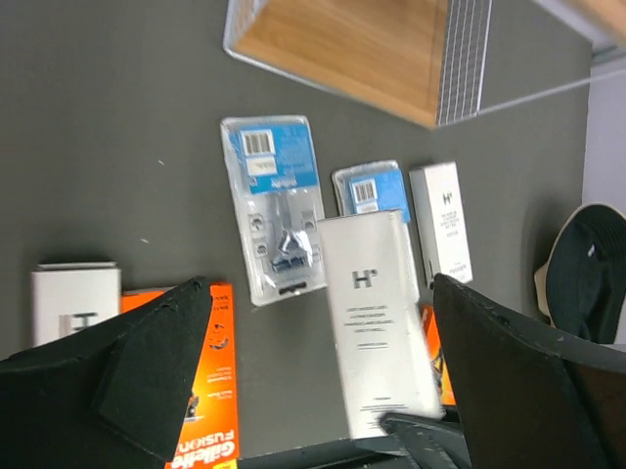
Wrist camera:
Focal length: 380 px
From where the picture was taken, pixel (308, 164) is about 0.42 metres away.
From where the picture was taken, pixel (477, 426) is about 0.11 metres away.
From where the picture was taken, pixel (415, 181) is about 0.51 metres away.
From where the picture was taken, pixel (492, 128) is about 0.61 metres away.
